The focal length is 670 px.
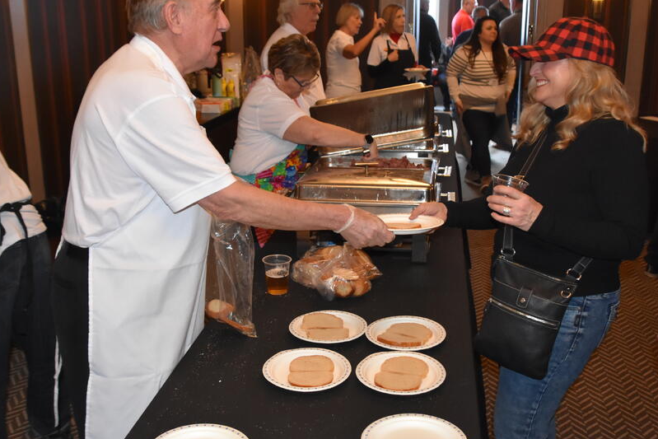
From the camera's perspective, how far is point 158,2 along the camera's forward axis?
1.44 metres

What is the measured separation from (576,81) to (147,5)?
3.22 feet

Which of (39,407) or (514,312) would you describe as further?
(39,407)

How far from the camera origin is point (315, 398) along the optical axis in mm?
1311

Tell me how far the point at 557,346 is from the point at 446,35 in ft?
39.1

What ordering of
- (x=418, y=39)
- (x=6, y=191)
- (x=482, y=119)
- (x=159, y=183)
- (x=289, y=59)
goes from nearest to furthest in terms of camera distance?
(x=159, y=183) < (x=6, y=191) < (x=289, y=59) < (x=482, y=119) < (x=418, y=39)

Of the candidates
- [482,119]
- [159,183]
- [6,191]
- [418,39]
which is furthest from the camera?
[418,39]

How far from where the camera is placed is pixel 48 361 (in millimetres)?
2335

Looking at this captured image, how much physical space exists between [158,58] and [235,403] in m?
0.76

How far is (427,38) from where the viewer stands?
25.6 ft

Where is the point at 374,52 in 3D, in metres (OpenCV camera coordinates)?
(0.38, -1.40, 5.60)

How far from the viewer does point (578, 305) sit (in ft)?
5.19

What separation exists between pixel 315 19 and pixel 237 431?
3166mm

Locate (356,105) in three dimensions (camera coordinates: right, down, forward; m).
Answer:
(0.12, -0.51, 3.00)

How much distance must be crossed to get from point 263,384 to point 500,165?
19.6ft

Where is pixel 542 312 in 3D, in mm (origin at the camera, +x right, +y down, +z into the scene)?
(466, 203, 1483)

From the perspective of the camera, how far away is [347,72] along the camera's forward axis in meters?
4.97

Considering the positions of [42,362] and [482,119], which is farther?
[482,119]

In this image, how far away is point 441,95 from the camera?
372 inches

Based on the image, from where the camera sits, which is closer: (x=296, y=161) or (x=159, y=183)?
(x=159, y=183)

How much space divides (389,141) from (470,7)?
7.36 meters

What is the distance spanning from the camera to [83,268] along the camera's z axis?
1517 millimetres

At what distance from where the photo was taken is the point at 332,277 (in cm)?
175
